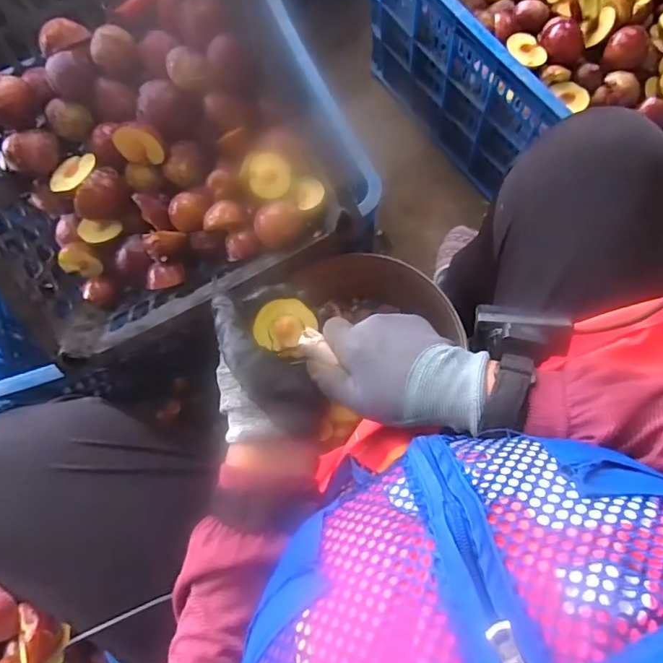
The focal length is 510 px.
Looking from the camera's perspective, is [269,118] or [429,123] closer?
[269,118]

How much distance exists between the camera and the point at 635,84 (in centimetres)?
66.3

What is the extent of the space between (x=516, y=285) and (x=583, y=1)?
0.525m

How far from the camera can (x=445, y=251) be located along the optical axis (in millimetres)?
865

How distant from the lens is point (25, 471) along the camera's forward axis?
1.427ft

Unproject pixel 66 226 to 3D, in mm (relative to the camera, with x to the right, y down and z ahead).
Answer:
(-308, -127, 615)

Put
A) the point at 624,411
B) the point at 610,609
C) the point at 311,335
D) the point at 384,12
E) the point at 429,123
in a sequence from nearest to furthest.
the point at 610,609 < the point at 624,411 < the point at 311,335 < the point at 384,12 < the point at 429,123

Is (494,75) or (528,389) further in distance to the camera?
(494,75)

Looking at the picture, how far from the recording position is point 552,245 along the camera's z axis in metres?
0.428

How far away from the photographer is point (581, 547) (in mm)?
223

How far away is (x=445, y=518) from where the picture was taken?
244mm

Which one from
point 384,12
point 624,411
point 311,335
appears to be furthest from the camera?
point 384,12

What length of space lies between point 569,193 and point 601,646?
33.3 cm

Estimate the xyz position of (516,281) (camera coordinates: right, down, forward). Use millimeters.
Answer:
(172, -48, 461)

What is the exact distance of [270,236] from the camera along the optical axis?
1.821ft

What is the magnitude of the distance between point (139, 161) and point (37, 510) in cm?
36.7

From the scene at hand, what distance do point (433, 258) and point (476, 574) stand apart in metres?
0.716

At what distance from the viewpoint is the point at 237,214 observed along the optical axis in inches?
22.78

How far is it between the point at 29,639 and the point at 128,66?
0.597 meters

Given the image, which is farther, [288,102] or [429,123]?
[429,123]

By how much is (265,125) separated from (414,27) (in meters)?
0.318

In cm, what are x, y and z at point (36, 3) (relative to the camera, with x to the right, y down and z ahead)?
(-35.1, -39.6, 60.9)

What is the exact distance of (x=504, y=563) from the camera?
226 mm
